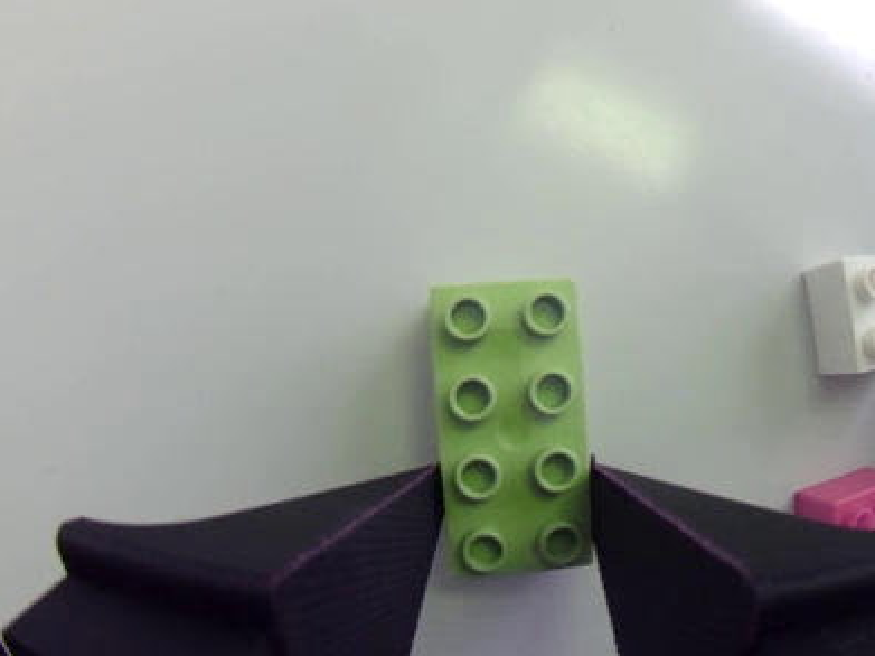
The lime-green eight-stud plastic Duplo brick located at x=515, y=404 — real length?
=> ~61 mm
57 mm of clearance, enough for the lime-green eight-stud plastic Duplo brick located at x=515, y=404? (Y/N)
=> Y
What distance is the lime-green eight-stud plastic Duplo brick located at x=515, y=404 from the camera at?
=> ~104 mm
